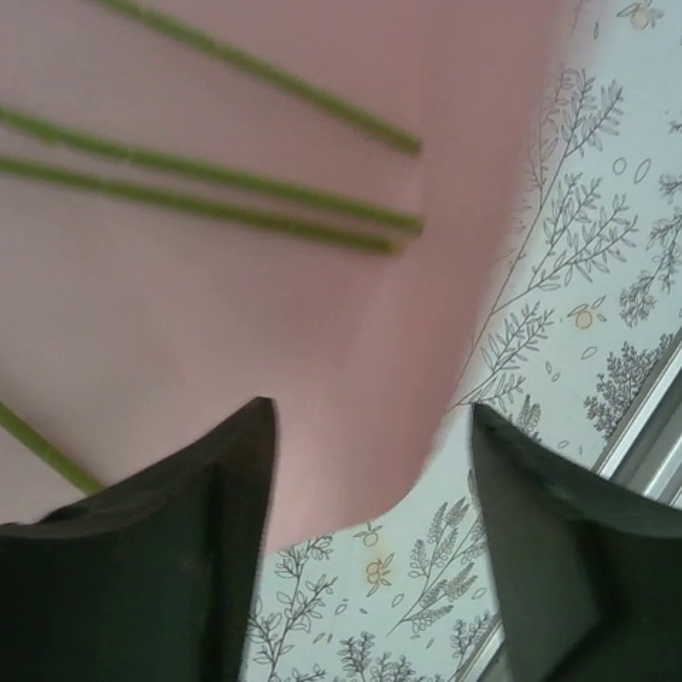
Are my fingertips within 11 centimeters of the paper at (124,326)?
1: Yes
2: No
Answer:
1
